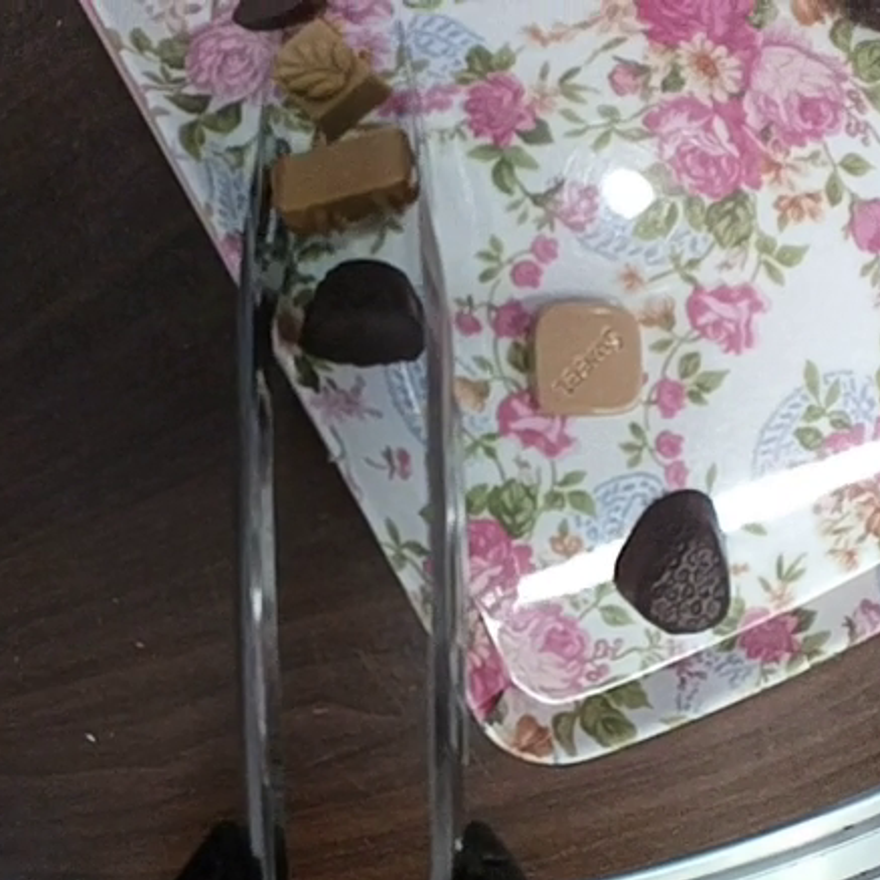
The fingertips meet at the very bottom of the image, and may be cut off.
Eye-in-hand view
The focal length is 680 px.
forward distance from the gripper tips along the gripper's axis to the tan chocolate at 589,367:
8.0 centimeters
shift to point the jaws at the tray at 538,111:
Right by 4.4 centimeters and up by 11.4 centimeters
left-right and up-down from the gripper's centerline to the tan chocolate at 589,367:
Right by 5.3 centimeters and up by 5.5 centimeters
